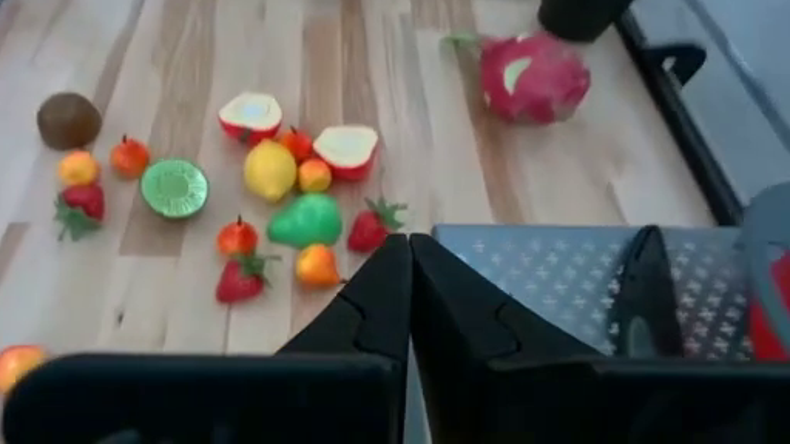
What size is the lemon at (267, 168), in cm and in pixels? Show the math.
Real size: about 4.5 cm
Opposite edges: (250, 151), (290, 191)
Size in pixels = sqrt((290 - 250)^2 + (191 - 151)^2) = 57 px
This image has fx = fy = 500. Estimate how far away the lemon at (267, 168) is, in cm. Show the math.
Distance from the camera = focal length * real size / size in pixels = 500 * 4.5 / 57 = 39.5 cm
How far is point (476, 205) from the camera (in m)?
0.45
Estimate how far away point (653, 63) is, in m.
0.58
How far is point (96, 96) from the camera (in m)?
0.47
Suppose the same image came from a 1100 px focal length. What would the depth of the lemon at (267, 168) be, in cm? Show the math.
Distance from the camera = focal length * real size / size in pixels = 1100 * 4.5 / 57 = 86.8 cm
